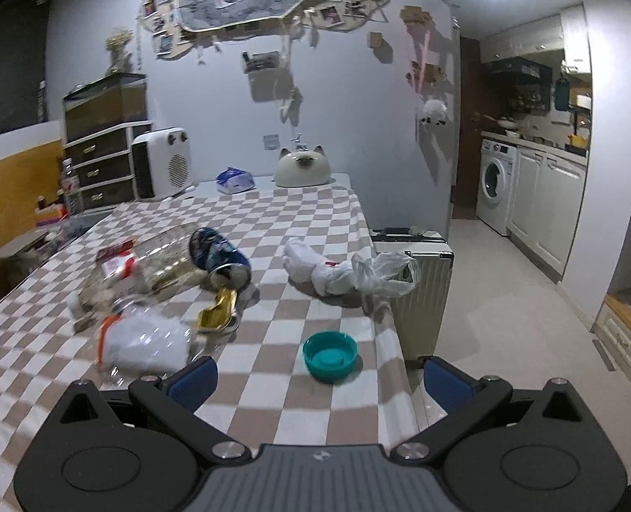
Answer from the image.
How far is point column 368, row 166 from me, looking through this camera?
Approximately 108.3 cm
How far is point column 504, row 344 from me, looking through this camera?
Approximately 126.1 cm
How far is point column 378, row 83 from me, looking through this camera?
Approximately 94.9 cm
